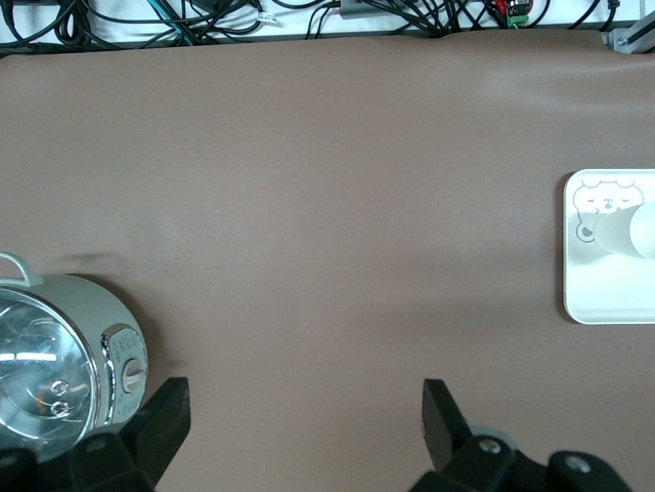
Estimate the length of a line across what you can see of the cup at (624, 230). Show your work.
Real size ≈ 5.9 cm
Edges: (624, 209), (624, 254)
Size in pixels = 254 - 209 = 45 px
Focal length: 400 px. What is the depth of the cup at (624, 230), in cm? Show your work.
Distance from the camera = focal length × real size / size in pixels = 400 × 5.9 / 45 = 52.4 cm
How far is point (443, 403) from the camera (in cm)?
12.9
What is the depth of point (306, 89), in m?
0.567
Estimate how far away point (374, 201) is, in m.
0.568
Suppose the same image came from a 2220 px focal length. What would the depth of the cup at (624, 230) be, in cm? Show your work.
Distance from the camera = focal length × real size / size in pixels = 2220 × 5.9 / 45 = 291.1 cm
